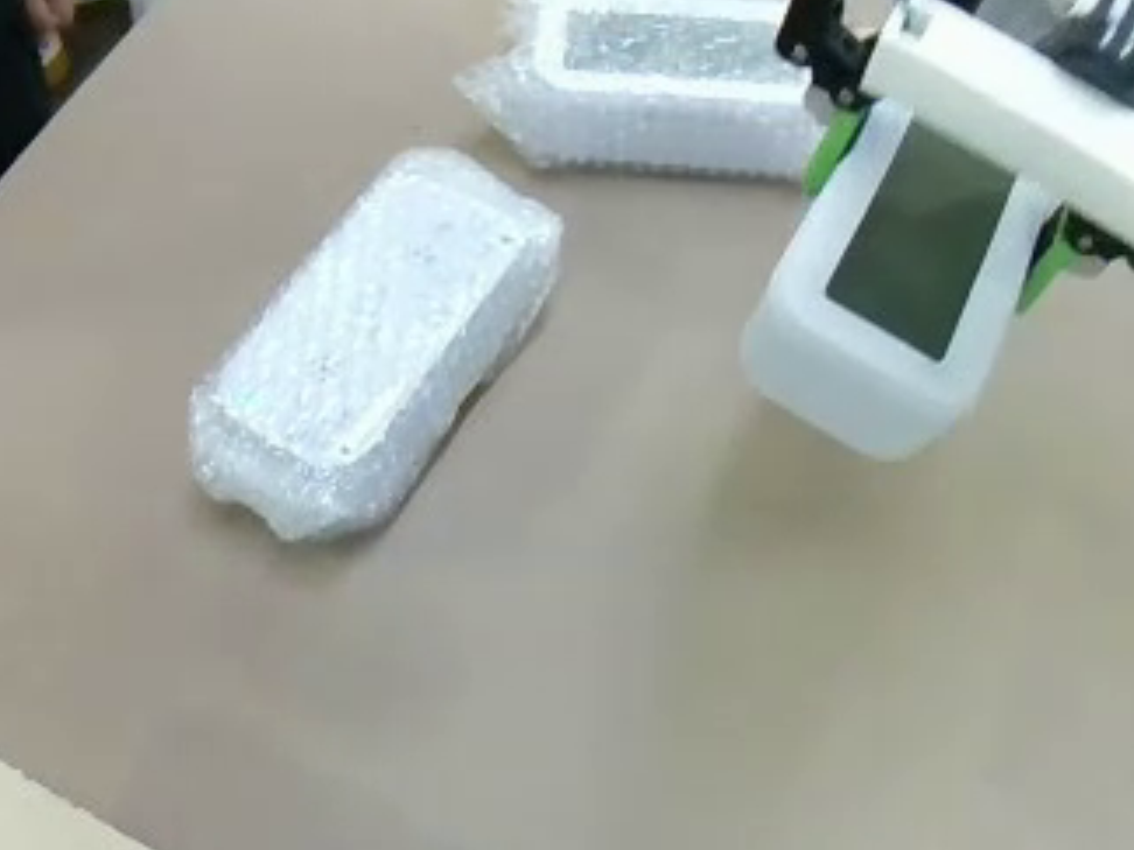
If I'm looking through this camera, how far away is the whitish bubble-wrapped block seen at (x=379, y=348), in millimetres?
Roughly 480 mm.
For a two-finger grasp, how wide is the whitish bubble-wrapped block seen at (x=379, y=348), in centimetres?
Roughly 8.8 cm.
